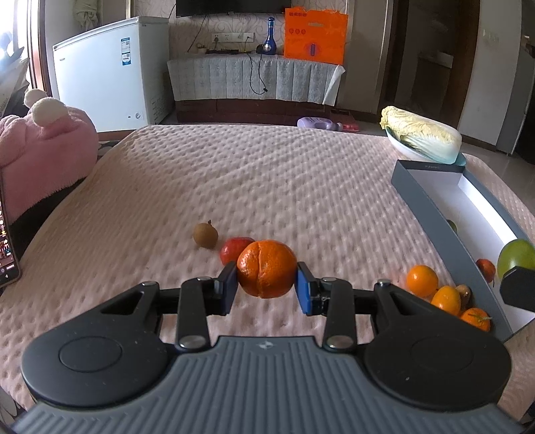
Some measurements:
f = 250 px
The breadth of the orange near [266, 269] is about 3cm.
